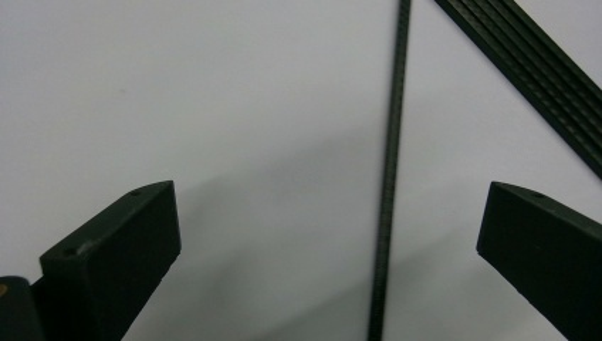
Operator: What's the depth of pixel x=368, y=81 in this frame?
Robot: It's roughly 145 mm from the lens.
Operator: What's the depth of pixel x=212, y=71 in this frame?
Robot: It's roughly 146 mm from the lens.
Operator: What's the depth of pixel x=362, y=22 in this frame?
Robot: It's roughly 157 mm from the lens.
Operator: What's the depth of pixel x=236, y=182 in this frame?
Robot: It's roughly 128 mm from the lens.
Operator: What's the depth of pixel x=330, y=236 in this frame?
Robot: It's roughly 121 mm from the lens.
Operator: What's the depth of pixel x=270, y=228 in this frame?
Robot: It's roughly 122 mm from the lens.
